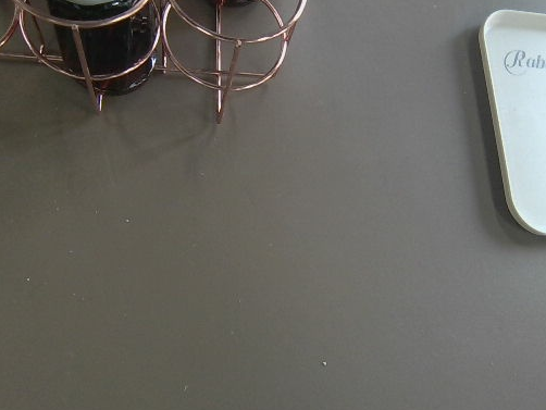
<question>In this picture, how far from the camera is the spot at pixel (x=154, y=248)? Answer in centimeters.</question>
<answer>36.1 cm</answer>
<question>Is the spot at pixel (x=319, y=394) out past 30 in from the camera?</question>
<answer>no</answer>
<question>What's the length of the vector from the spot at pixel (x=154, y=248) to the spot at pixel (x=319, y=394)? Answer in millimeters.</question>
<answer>156 mm</answer>
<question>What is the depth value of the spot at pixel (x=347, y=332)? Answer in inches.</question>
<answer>14.7 in</answer>
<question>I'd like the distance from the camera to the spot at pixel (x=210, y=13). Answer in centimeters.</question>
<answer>41.8 cm</answer>
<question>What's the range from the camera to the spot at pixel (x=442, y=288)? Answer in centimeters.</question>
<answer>40.0 cm</answer>
